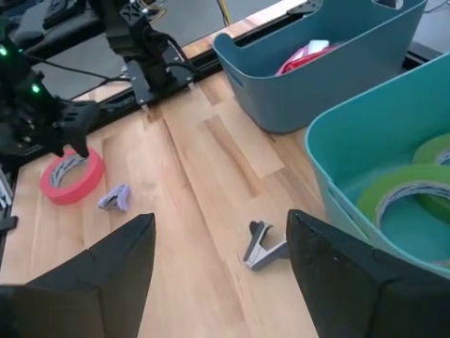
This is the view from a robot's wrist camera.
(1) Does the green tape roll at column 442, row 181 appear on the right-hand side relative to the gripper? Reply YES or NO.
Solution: YES.
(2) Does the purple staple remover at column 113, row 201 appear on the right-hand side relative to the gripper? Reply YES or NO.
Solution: NO.
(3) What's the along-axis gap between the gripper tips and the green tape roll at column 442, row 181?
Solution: Still 6.9 in.
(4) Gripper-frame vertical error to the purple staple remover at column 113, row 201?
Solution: Move 6.3 in down.
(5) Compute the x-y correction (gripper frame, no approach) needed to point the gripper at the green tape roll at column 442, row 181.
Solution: Shift 9.1 in right and 2.2 in down.
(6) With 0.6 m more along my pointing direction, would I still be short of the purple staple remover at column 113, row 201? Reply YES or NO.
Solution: NO.
